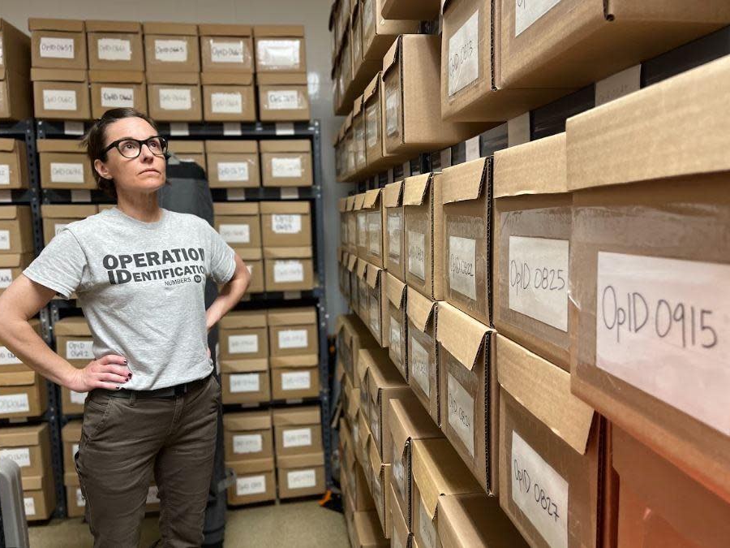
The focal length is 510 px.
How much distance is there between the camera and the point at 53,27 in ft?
7.16

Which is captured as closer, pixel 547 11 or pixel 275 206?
pixel 547 11

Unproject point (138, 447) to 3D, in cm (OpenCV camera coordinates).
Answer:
(-61, 47, 137)

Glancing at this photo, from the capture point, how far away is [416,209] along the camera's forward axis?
1.01 metres

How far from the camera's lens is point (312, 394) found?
2502 millimetres

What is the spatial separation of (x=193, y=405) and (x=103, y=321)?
34cm

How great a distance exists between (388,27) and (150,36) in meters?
1.49

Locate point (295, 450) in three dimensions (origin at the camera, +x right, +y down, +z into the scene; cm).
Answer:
(-34, 87, 250)

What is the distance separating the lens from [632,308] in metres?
0.34

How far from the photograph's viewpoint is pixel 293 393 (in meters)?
2.48

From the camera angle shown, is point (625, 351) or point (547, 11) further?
point (547, 11)

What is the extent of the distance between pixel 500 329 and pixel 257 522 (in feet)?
7.07

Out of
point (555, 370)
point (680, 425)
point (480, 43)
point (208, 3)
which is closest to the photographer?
point (680, 425)

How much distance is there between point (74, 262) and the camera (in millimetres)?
1301

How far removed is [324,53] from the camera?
2.81 meters

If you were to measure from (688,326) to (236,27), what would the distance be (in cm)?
242

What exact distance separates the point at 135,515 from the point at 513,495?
121 centimetres

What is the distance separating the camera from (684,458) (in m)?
0.29

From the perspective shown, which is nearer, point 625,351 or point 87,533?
point 625,351

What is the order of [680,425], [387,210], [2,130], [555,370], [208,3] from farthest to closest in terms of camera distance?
1. [208,3]
2. [2,130]
3. [387,210]
4. [555,370]
5. [680,425]

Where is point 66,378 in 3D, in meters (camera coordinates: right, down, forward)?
(-0.81, 0.28, 1.38)

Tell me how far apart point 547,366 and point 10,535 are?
1.27 m

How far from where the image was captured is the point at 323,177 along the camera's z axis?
9.46 ft
